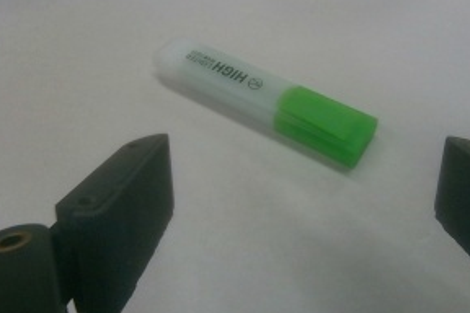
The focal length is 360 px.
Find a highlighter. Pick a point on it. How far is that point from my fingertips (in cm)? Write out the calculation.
Where the fingertips would meet: pixel (300, 149), depth: about 11.2 cm
Highlighter: pixel (265, 101), depth: about 16.7 cm
Forward = object depth - fingertip depth = 16.7 - 11.2 = 5.5 cm
Right of the fingertips: about -1.2 cm
Down from the fingertips: about -1.9 cm
Straight-line distance = sqrt(forward^2 + right^2 + down^2) = sqrt(5.5^2 + (-1.2)^2 + (-1.9)^2) = 5.9 cm
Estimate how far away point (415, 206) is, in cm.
14.3
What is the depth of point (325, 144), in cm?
15.4
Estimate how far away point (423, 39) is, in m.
0.197
